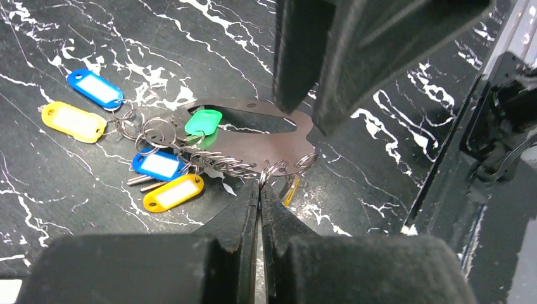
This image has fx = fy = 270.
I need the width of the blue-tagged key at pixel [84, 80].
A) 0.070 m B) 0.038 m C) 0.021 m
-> C)
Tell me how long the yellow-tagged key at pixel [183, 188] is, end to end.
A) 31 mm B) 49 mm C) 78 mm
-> B)
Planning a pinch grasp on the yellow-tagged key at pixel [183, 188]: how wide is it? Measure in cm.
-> 1.9 cm
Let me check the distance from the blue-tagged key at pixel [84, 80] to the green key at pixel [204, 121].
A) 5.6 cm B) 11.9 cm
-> B)
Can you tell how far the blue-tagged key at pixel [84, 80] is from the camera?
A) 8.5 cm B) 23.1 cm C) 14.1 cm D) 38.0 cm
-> B)
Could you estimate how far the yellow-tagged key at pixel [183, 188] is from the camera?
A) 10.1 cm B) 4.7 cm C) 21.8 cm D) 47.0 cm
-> C)
